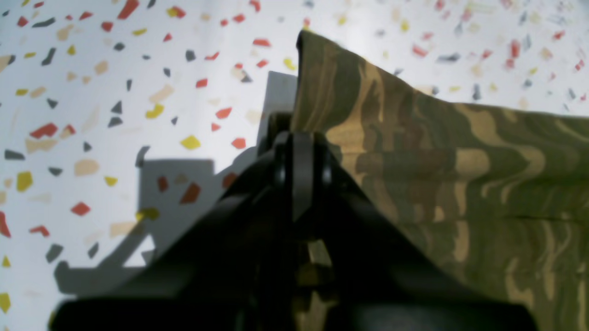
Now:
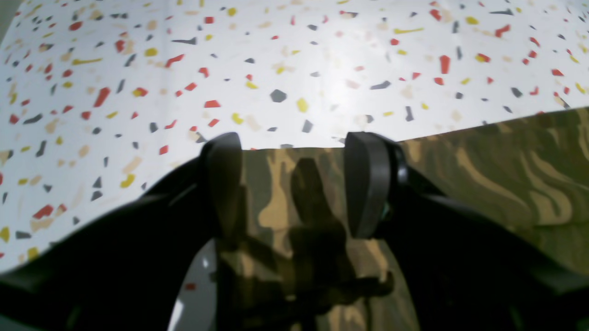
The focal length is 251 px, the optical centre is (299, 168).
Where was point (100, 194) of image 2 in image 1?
[120, 121]
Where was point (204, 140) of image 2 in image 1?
[250, 83]
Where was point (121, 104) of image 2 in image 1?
[152, 22]
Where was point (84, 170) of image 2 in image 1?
[101, 90]
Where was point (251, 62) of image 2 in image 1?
[310, 5]
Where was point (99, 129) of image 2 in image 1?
[123, 46]
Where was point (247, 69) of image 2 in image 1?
[304, 12]
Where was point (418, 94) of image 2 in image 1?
[487, 73]
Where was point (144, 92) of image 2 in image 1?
[182, 13]
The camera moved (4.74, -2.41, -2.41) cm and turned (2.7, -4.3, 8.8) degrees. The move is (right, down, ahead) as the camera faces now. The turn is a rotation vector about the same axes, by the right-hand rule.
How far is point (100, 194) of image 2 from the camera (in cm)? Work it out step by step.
In image 1: (120, 121)
Lens distortion: small
Corrected for the turn = (120, 121) rotated by (-2.7, 4.3, -8.8) degrees = (144, 160)
Parallax in x = 144 − 100 = 44 px
Pixels from centre = 144 − 299 = -155 px
Depth = (focal length × move right − pixels from centre × move ahead) / parallax = (251 × 4.74 − (-155) × (-2.41)) / 44 = (1189.74 − 373.55) / 44 = 816.19 / 44 = 18.5 cm
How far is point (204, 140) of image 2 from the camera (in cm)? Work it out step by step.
In image 1: (250, 83)
Lens distortion: small
Corrected for the turn = (250, 83) rotated by (-2.7, 4.3, -8.8) degrees = (259, 104)
Parallax in x = 259 − 204 = 55 px
Pixels from centre = 259 − 299 = -40 px
Depth = (focal length × move right − pixels from centre × move ahead) / parallax = (251 × 4.74 − (-40) × (-2.41)) / 55 = (1189.74 − 96.4) / 55 = 1093.34 / 55 = 19.9 cm
